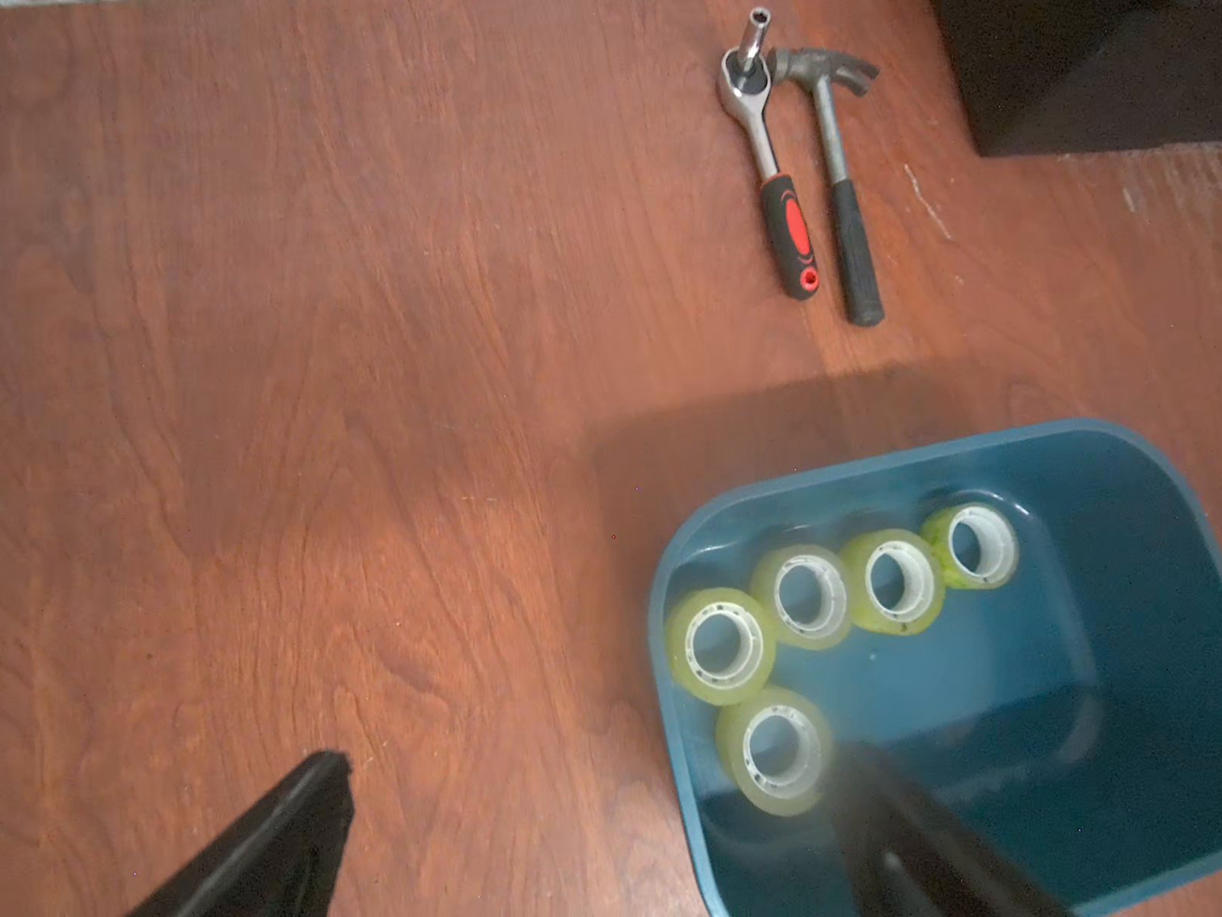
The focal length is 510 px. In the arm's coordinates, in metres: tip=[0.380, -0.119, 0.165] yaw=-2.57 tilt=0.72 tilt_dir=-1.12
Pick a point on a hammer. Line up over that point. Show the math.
Hammer: at (835, 191)
Spot straight below the gripper: (564, 664)
Gap right in the picture ≈ 0.157 m
Gap up in the picture ≈ 0.248 m
Picture right, in the arm's axes = (cos(yaw), sin(yaw)) = (cos(-2.57), sin(-2.57)) = (-0.841, -0.541)
Picture up, in the arm's axes = (-sin(yaw), cos(yaw)) = (0.541, -0.841)
Move = gap right × picture right + gap up × picture up = 0.157 × (-0.841, -0.541) + 0.248 × (0.541, -0.841) = (0.002, -0.294) m
Goal = tip + move = (0.380, -0.119) + (0.002, -0.294) = (0.382, -0.413) m
Length of the move = √(0.002² + (-0.294)²) = 0.294 m
Lined up already (within 0.02 m)? 0.294 ≥ 0.02, so no
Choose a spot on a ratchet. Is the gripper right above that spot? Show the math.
Ratchet: at (787, 214)
Spot straight below the gripper: (564, 664)
Gap right in the picture ≈ 0.121 m
Gap up in the picture ≈ 0.225 m
Picture right, in the arm's axes = (cos(yaw), sin(yaw)) = (cos(-2.57), sin(-2.57)) = (-0.841, -0.541)
Picture up, in the arm's axes = (-sin(yaw), cos(yaw)) = (0.541, -0.841)
Move = gap right × picture right + gap up × picture up = 0.121 × (-0.841, -0.541) + 0.225 × (0.541, -0.841) = (0.020, -0.255) m
Goal = tip + move = (0.380, -0.119) + (0.020, -0.255) = (0.400, -0.374) m
Length of the move = √(0.020² + (-0.255)²) = 0.256 m
Lined up (within 0.02 m)? 0.256 ≥ 0.02, so no
